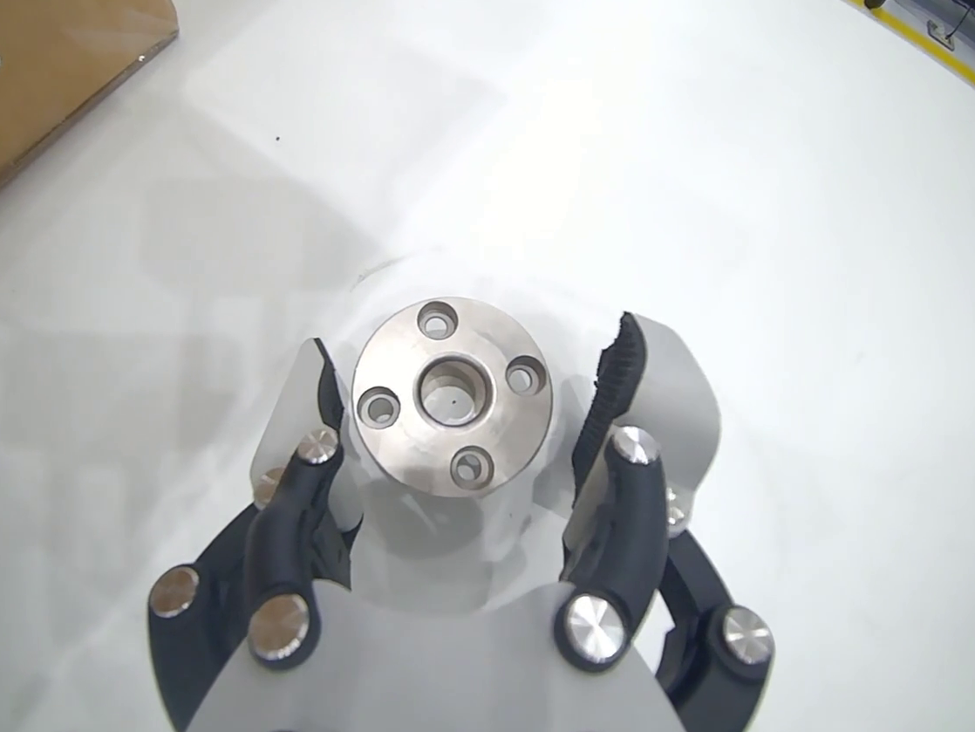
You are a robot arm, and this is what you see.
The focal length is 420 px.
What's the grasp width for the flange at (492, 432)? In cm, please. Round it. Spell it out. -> five centimetres
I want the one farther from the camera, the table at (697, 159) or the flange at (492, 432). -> the table
